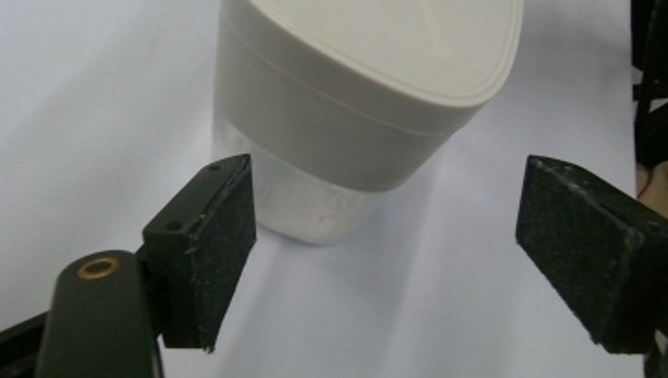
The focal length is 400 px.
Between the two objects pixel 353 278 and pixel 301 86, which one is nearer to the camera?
pixel 301 86

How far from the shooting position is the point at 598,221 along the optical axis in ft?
0.244

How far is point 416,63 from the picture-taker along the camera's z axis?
87 mm

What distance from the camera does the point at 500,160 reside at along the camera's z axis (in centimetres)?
23.3

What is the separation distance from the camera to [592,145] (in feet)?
0.856

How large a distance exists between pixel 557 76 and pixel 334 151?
0.244 meters

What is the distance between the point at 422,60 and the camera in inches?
3.48

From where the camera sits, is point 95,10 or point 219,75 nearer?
point 219,75

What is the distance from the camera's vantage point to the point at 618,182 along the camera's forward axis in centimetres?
25.3

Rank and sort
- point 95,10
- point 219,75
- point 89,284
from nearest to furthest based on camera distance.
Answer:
1. point 89,284
2. point 219,75
3. point 95,10

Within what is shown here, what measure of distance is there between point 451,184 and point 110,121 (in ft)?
0.556

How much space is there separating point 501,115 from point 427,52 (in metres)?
0.180

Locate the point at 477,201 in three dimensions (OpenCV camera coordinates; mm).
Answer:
(78, 6, 217)

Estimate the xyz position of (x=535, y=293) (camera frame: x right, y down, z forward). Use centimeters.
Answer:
(10.3, 5.3, 20.3)

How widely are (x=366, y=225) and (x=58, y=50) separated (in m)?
0.164

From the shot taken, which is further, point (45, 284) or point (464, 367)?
point (464, 367)

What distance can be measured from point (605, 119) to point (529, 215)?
235 mm

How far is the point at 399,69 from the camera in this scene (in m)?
0.085

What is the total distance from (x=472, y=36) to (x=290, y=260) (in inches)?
4.63

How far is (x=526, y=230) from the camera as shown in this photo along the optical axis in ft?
0.326

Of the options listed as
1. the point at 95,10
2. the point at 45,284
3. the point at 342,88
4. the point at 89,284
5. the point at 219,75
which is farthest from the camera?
the point at 95,10

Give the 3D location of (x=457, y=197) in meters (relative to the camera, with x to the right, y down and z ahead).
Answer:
(0.066, 0.004, 0.214)

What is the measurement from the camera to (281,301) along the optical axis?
168mm
